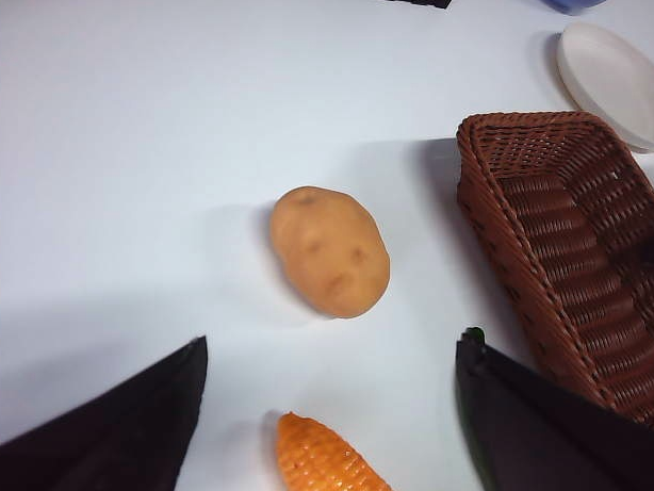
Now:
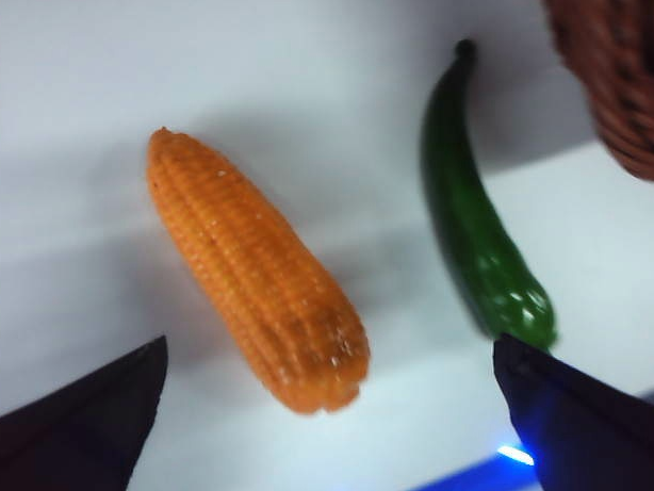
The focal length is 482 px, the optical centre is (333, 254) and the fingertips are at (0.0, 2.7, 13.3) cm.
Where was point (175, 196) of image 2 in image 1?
[317, 476]
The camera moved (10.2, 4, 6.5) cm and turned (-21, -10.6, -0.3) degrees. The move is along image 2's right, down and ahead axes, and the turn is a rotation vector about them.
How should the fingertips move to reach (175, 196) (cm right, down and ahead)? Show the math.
In image 1: (317, 476)
Lens distortion: small
Without the rotation = (317, 476) rotated by (21, 10.6, 0.3) degrees = (404, 286)
Disparity in x = 404 - 175 = 229 px
Pixels from centre = 404 - 333 = 71 px
Depth = (focal length * move right - pixels from centre * move ahead) / disparity = (482 * 10.2 - 71 * 6.5) / 229 = (4916.4 - 461.5) / 229 = 4454.9 / 229 = 19.5 cm
Right of the camera = (x - centre x) * depth / focal length = (175 - 333) * 19.5 / 482 = -6.4 cm
Down from the camera = (y - centre y) * depth / focal length = (196 - 254) * 19.5 / 482 = -2.3 cm
From the fingertips = (right, down, depth) - fingertips = (-6.4, -2.3, 19.5) - (0.0, 2.7, 13.3) = (-6.4, -5.0, 6.2) cm
Between the fingers? no
